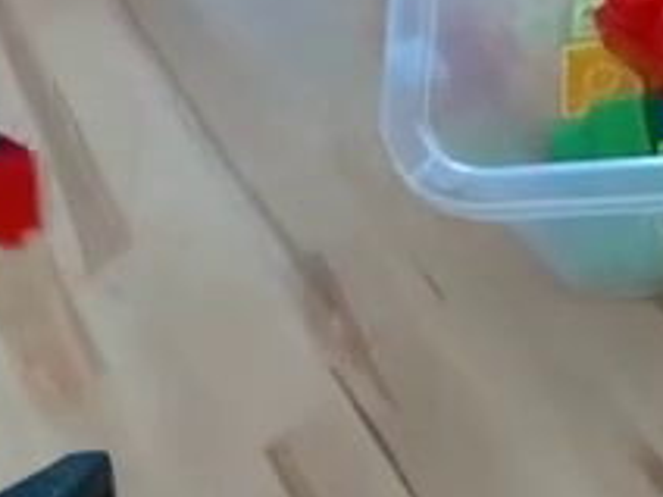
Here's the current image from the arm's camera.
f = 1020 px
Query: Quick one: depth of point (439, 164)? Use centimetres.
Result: 27.2 cm.
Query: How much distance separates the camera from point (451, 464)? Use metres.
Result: 0.392 m.
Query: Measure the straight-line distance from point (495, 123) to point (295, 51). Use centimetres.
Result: 17.6 cm.
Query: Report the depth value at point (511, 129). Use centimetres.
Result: 36.5 cm.
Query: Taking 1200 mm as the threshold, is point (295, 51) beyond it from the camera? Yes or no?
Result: No.
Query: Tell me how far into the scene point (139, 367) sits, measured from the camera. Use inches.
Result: 18.5 in.
